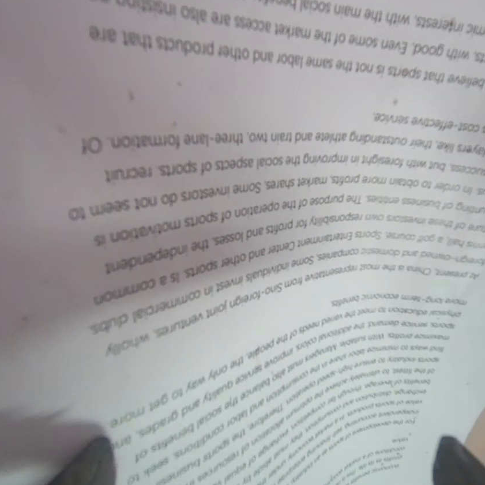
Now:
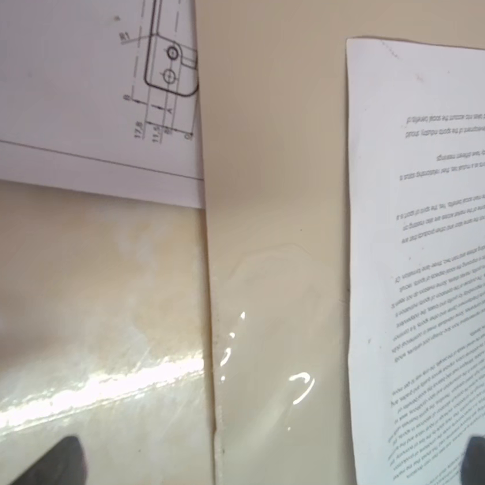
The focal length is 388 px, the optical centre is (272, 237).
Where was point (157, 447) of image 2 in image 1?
out of view
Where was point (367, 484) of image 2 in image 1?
out of view
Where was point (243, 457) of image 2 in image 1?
out of view
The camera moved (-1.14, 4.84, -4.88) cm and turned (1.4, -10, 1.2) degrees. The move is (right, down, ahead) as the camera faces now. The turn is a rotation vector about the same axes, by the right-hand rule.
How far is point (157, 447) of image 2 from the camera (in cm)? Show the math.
Match in image 1: out of view, so can't triangulate
Depth by eye ~ 14.8 cm
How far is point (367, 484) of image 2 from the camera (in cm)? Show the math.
Match in image 1: out of view, so can't triangulate
Depth by eye ~ 22.7 cm
